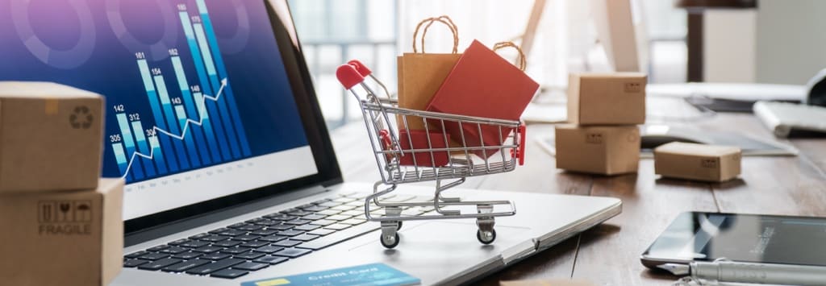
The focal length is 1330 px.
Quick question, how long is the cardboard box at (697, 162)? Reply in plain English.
About 7.5 cm.
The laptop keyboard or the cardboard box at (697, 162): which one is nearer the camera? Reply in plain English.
The laptop keyboard, I think.
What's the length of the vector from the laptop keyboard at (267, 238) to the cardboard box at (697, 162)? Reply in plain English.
It comes to 48.3 cm.
